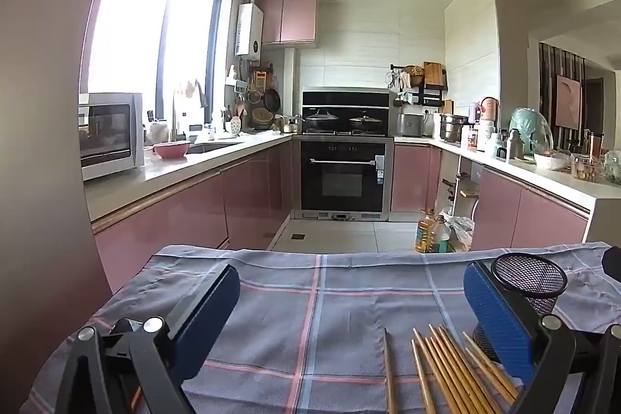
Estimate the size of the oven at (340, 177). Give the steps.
True size ≈ 82.7 cm
Edge pixels: (301, 176), (392, 179)
Size in the image = √((392 − 301)² + (179 − 176)²) = 91 px
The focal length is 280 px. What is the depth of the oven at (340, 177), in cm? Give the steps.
Depth = focal length × true size / size in the image = 280 × 82.7 / 91 = 254.5 cm
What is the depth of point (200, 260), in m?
0.392
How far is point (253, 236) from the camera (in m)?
1.539
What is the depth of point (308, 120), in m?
2.611
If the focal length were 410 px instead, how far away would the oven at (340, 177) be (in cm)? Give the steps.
Depth = focal length × true size / size in the image = 410 × 82.7 / 91 = 372.6 cm
